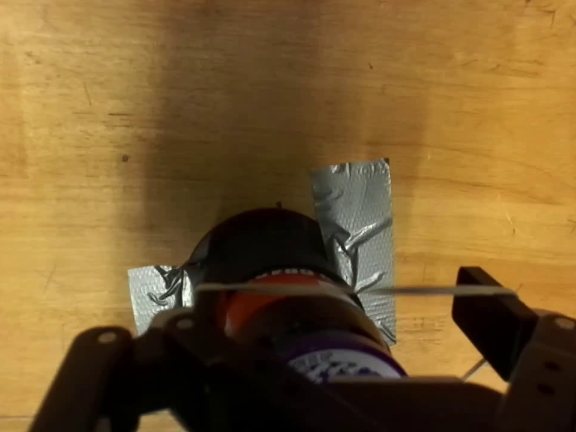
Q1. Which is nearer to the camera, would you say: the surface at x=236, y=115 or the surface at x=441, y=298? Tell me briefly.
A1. The surface at x=236, y=115 is nearer.

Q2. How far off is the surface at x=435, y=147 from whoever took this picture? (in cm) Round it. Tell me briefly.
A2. That's 27 centimeters.

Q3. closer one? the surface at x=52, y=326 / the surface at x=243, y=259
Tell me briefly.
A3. The surface at x=243, y=259 is closest.

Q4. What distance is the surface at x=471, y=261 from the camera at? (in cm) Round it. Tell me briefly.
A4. The surface at x=471, y=261 sits about 29 centimeters away.

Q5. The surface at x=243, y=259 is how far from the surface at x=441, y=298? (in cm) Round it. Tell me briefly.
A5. I'd say 15 centimeters.

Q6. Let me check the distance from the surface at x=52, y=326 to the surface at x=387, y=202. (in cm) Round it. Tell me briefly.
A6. approx 22 centimeters

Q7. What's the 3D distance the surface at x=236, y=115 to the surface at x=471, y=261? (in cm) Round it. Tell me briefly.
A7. About 18 centimeters, straight-line.

